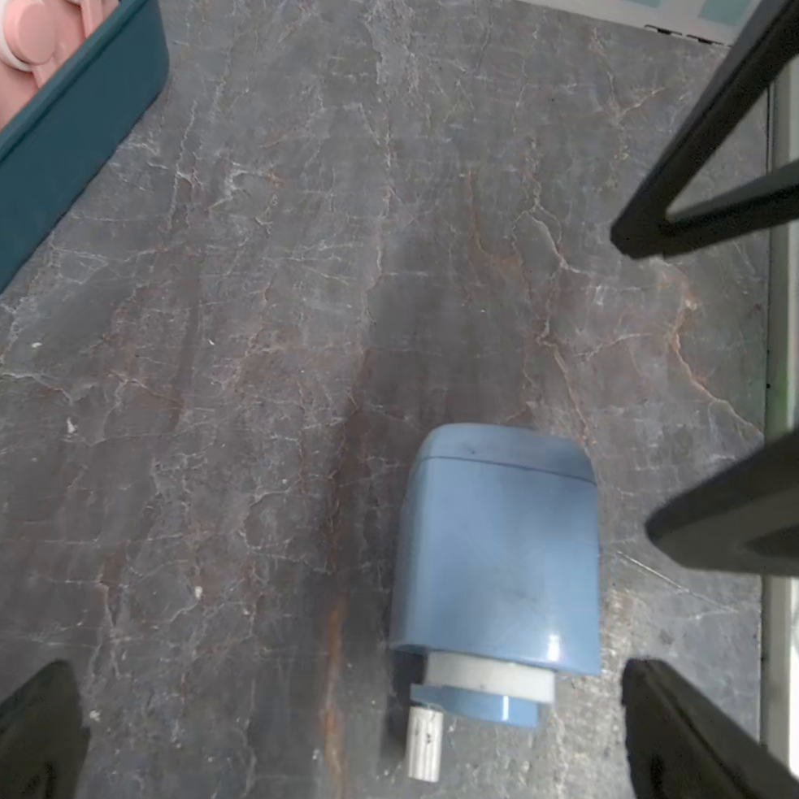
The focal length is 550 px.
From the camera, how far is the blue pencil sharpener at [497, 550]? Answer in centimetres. Estimated at 15.2 cm.
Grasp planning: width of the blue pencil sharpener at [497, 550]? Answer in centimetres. 5.5 cm or so.
